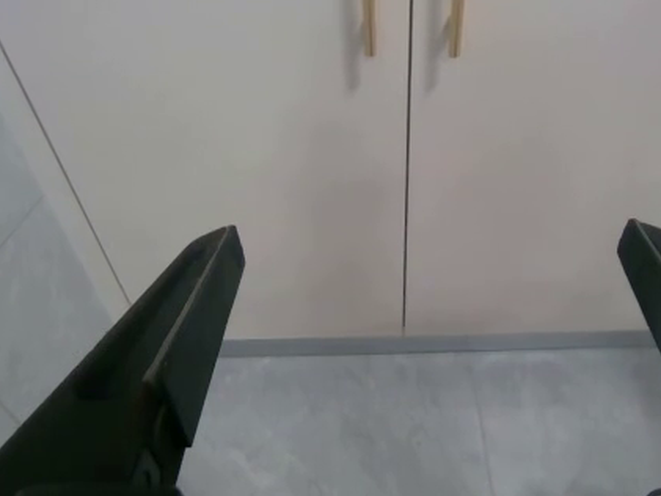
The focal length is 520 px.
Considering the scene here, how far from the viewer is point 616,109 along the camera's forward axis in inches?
21.28

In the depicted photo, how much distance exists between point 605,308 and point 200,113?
665 mm

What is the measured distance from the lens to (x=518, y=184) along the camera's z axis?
61.8 cm

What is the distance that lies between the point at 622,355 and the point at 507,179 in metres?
0.514

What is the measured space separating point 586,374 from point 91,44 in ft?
2.897

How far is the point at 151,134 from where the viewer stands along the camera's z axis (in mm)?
589

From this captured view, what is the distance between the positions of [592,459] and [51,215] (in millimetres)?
859

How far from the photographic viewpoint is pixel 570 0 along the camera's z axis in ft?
1.538

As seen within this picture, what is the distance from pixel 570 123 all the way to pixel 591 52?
0.082 metres

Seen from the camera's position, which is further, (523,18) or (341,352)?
(341,352)

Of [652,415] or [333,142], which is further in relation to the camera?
[652,415]

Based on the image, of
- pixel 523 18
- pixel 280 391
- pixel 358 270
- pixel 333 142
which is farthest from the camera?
pixel 280 391

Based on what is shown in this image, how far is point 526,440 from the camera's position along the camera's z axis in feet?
2.630

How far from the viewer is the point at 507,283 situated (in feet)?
2.437

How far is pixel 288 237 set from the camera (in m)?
0.688

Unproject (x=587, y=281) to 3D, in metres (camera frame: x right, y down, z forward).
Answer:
(0.394, 0.051, 0.732)

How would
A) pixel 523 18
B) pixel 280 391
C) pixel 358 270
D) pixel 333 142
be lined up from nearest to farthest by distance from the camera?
pixel 523 18
pixel 333 142
pixel 358 270
pixel 280 391

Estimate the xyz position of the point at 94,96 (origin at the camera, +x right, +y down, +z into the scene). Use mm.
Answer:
(-240, -156, 563)

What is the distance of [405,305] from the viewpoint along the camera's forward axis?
0.785 meters

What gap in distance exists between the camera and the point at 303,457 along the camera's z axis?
82.5 cm

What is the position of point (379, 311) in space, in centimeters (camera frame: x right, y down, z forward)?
(7.9, 9.9, 79.2)

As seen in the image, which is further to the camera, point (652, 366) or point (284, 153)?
point (652, 366)

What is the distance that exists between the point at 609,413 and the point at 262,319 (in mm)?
610
